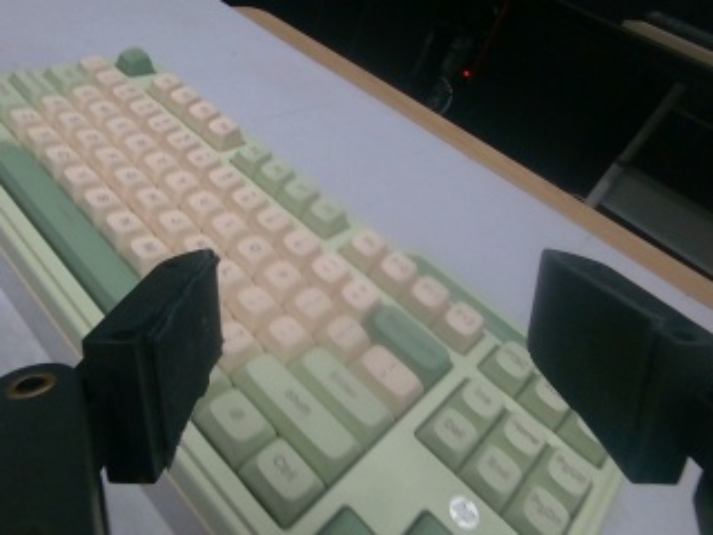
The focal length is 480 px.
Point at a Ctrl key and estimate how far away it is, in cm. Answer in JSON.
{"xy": [284, 484], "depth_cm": 14.4}
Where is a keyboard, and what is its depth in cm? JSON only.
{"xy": [382, 424], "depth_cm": 16.9}
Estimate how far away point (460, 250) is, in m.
0.32
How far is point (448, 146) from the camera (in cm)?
43.2
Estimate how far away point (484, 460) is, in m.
0.17
